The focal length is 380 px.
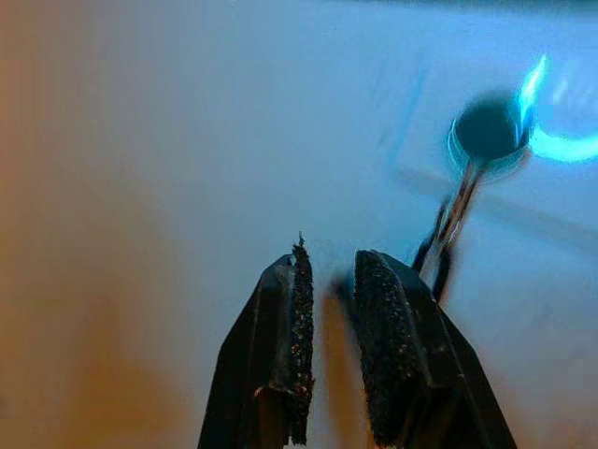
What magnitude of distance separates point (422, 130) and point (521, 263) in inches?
1.93

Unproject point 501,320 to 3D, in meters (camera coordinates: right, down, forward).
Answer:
(0.053, 0.026, 0.099)

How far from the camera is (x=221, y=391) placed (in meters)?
0.07

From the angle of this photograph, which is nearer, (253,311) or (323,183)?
(253,311)

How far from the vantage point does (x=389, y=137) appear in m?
0.13

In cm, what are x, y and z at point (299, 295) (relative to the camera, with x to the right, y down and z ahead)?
(0.0, 1.7, 8.7)

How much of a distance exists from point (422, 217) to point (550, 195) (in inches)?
1.31

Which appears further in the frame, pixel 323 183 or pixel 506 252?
pixel 323 183

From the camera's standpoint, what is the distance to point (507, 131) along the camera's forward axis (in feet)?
0.35

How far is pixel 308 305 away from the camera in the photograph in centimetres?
8.7

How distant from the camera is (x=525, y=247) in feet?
0.33

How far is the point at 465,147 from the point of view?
0.367 ft

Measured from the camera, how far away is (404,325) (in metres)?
0.07

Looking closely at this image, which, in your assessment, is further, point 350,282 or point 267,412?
point 350,282

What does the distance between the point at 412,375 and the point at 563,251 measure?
0.06 metres

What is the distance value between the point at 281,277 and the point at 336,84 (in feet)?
0.27

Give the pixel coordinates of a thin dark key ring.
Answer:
(443, 249)

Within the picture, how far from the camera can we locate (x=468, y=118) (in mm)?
113
